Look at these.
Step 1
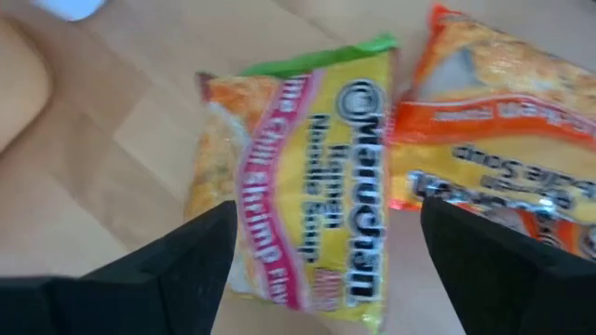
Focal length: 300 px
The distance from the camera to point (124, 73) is 0.213 meters.
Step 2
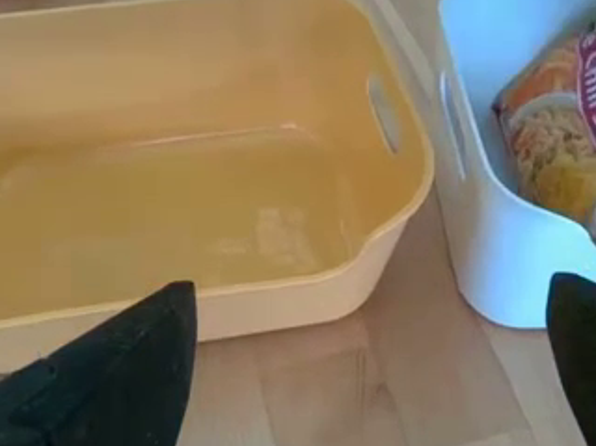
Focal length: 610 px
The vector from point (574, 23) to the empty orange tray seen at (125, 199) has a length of 0.229 meters.
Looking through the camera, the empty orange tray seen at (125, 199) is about 0.296 meters away.
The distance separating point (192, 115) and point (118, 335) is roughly 0.236 meters.
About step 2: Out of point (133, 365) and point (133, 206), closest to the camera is point (133, 365).
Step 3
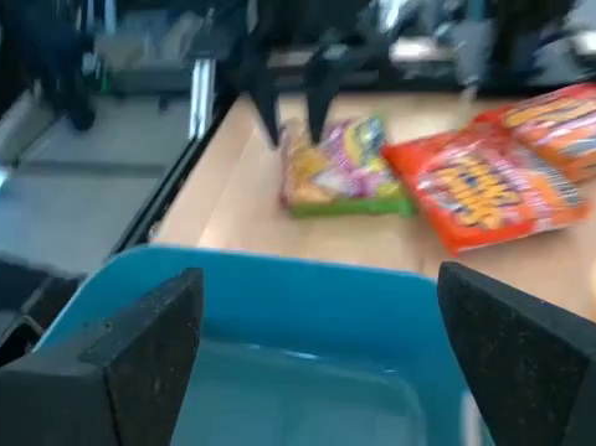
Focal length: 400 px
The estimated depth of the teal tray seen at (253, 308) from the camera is 0.243 meters.
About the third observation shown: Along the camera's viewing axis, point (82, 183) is 1.753 meters out.
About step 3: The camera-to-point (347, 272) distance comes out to 0.212 meters.
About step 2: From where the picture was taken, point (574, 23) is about 0.281 meters away.
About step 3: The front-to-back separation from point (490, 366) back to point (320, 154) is 0.310 meters.
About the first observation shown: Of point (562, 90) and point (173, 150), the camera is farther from point (173, 150).
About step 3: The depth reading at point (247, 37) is 0.311 meters.
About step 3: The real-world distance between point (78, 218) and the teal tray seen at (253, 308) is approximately 1.581 meters.
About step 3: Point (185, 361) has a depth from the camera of 0.090 meters.
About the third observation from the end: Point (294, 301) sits 0.133 meters from the camera.
